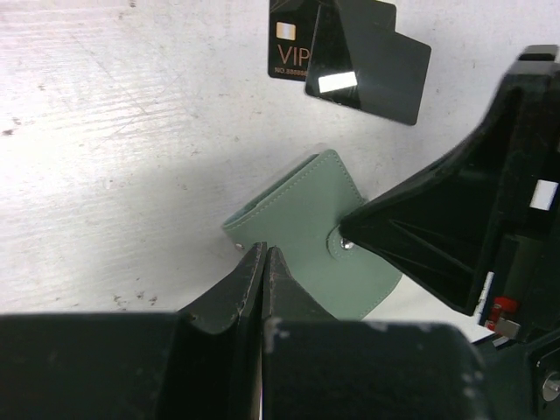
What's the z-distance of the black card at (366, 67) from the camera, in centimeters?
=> 21.5 centimeters
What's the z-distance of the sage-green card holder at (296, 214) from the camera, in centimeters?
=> 20.1 centimeters
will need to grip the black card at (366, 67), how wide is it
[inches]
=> 2.1 inches
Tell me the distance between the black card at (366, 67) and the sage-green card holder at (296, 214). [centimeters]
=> 10.3 centimeters
